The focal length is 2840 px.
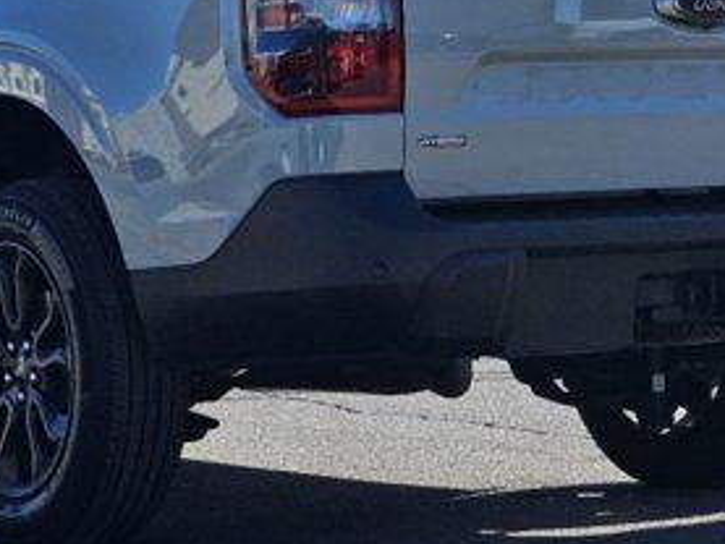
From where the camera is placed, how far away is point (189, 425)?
267 inches

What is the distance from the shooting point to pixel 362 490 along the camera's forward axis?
7.44 metres

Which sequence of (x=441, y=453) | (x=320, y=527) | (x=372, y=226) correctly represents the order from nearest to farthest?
(x=372, y=226) → (x=320, y=527) → (x=441, y=453)

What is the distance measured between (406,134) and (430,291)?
31 cm

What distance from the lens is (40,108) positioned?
6113 millimetres

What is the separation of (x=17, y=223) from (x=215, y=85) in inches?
29.4

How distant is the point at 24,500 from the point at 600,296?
136 centimetres

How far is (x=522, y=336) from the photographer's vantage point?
18.8ft

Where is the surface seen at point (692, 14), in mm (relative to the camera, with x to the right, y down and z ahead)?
(692, -542, 5980)

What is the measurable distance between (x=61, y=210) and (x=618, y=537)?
1.46 m

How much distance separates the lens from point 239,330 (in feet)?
18.7

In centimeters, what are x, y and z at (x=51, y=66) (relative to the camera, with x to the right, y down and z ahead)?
(-67, -44, 607)

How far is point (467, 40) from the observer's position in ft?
18.6

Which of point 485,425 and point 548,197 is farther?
point 485,425

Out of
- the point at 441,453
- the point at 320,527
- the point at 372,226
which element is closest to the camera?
the point at 372,226

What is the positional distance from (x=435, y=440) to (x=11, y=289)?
253 centimetres

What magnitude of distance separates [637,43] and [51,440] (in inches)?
60.2

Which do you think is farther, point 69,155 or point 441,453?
point 441,453

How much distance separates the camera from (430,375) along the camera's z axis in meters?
6.08

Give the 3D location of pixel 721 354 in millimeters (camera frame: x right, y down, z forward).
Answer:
(862, 197, 6902)

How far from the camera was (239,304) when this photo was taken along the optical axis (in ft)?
18.5

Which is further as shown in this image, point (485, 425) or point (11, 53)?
point (485, 425)

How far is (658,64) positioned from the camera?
592 cm
